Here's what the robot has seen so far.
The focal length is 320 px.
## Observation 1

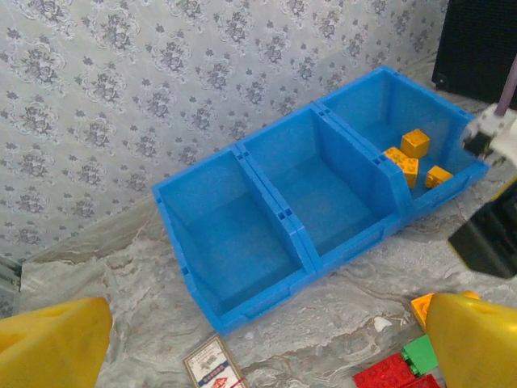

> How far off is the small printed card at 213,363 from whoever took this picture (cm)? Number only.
41.5
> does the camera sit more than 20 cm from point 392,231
Yep
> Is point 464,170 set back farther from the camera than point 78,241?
Nope
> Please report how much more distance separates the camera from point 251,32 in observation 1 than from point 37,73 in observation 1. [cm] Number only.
9.3
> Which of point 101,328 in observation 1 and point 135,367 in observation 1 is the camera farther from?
point 135,367 in observation 1
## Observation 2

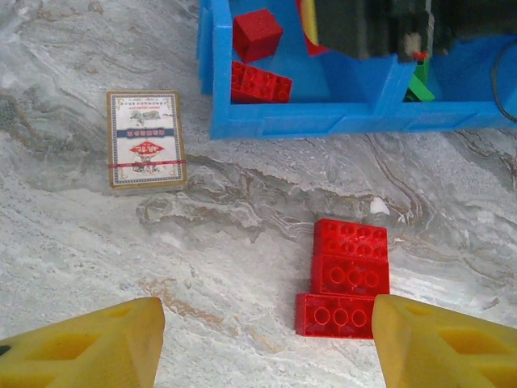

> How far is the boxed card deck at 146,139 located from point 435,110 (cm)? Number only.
26.5
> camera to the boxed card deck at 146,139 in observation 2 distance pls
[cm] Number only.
26.1
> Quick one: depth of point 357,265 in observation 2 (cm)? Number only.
27.1
